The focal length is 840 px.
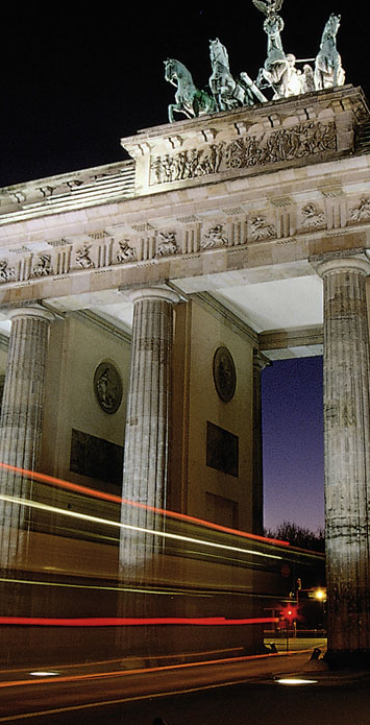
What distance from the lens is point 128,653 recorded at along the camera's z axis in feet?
66.3

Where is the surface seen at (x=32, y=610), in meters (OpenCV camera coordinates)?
(-4.21, 6.87, 23.24)

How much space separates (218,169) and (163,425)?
7.31m

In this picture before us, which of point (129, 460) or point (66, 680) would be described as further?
point (129, 460)

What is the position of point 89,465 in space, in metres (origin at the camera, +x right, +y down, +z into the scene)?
(-3.06, 3.30, 26.80)

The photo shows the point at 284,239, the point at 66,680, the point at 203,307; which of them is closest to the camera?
the point at 66,680

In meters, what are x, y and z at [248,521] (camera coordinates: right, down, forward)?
(2.10, 5.23, 27.68)

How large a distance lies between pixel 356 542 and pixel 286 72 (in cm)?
1329

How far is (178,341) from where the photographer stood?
24.4 meters

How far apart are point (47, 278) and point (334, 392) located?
31.5 ft

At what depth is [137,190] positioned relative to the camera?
24.1 meters

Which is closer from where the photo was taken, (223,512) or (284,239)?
(284,239)

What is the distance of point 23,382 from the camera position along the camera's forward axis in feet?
78.9

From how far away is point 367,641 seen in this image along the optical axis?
18.1m

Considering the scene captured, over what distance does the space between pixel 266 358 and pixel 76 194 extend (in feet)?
31.1

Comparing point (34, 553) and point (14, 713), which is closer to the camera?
point (14, 713)

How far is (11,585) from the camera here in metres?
22.8

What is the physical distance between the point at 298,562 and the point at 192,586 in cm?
4648

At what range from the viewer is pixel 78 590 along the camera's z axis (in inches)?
1022

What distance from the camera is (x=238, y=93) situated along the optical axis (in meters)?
24.5

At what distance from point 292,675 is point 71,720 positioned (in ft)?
26.1

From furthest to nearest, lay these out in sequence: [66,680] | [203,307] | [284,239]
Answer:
[203,307]
[284,239]
[66,680]

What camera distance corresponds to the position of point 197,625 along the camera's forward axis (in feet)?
74.7
